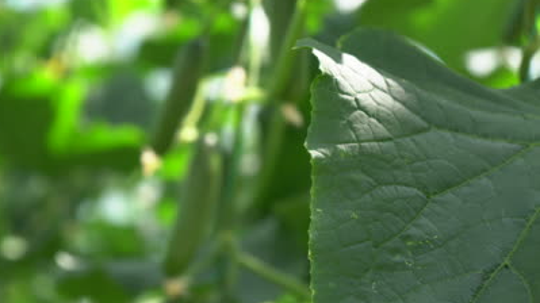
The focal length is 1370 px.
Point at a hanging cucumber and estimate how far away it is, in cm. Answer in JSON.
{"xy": [194, 207], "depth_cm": 121.4}
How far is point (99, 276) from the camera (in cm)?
149.1
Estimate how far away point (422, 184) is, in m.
0.919
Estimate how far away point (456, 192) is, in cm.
92.4
